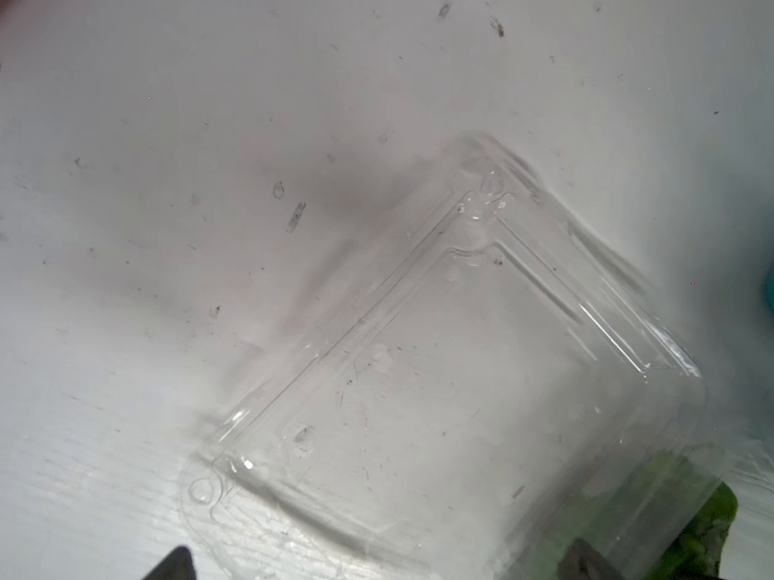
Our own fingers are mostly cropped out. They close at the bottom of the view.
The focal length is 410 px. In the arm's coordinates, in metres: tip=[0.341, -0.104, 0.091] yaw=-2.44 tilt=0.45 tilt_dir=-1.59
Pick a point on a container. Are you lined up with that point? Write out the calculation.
Container: pixel (488, 387)
Going straight down, the gripper lands at: (315, 440)
Gap right in the image ≈ 0.078 m
Gap up in the image ≈ 0.015 m
Image right, in the arm's axes = (cos(yaw), sin(yaw)) = (cos(-2.44), sin(-2.44)) = (-0.764, -0.645)
Image up, in the arm's axes = (-sin(yaw), cos(yaw)) = (0.645, -0.764)
Move = gap right · image right + gap up · image up = 0.078 · (-0.764, -0.645) + 0.015 · (0.645, -0.764) = (-0.050, -0.062) m
Target = tip + move = (0.341, -0.104) + (-0.050, -0.062) = (0.291, -0.166) m
Length of the move = √((-0.050)² + (-0.062)²) = 0.080 m
Lined up (within 0.02 m)? 0.080 ≥ 0.02, so no
